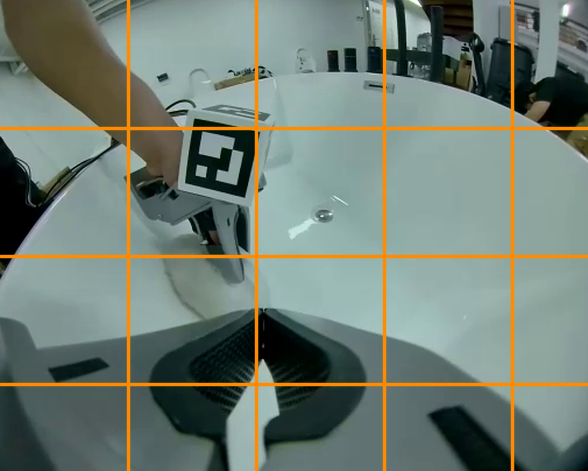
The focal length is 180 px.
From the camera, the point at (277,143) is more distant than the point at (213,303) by 73 centimetres.
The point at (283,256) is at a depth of 57 centimetres.
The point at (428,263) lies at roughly 43 centimetres from the camera.
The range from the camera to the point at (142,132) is 11 centimetres.
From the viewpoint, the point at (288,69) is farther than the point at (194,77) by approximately 67 centimetres.
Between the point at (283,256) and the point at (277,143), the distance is 69 centimetres.
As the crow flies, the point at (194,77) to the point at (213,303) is 329 centimetres.
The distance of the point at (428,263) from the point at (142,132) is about 63 centimetres.
